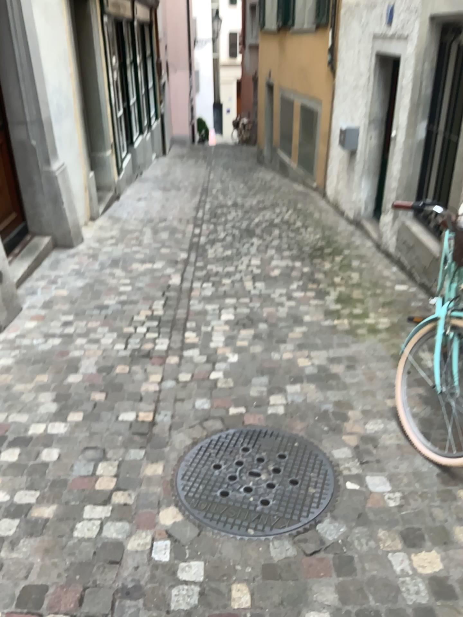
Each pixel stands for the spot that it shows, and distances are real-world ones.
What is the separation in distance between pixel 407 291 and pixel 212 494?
8.95 feet

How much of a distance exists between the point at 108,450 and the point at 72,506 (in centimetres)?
37

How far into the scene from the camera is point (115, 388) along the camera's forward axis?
2.94m

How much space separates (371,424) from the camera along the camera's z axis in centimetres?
259

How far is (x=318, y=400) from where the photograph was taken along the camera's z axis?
2.83m

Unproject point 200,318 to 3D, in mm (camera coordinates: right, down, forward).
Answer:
(-227, 123, 3887)

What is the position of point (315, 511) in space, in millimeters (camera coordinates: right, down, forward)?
(340, 833, 2070)

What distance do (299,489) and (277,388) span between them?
2.70ft

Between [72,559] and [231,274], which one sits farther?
[231,274]

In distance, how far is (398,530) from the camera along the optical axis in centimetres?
195

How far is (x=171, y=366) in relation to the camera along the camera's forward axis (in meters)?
3.18

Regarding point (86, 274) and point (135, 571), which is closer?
point (135, 571)

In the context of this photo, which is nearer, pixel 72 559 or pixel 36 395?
pixel 72 559

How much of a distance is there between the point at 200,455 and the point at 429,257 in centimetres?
286

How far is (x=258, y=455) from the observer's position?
2.41m

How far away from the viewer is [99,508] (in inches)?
82.5

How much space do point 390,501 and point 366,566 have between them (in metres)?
0.36

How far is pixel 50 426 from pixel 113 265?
2597mm

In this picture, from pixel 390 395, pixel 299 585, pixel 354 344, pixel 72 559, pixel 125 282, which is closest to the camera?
pixel 299 585

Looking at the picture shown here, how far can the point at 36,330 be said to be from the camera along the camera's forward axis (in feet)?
11.9

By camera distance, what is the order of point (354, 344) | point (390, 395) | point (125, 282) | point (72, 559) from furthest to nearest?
point (125, 282) → point (354, 344) → point (390, 395) → point (72, 559)

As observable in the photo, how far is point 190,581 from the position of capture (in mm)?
1765

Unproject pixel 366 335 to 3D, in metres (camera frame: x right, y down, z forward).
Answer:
(0.93, 0.23, 3.57)
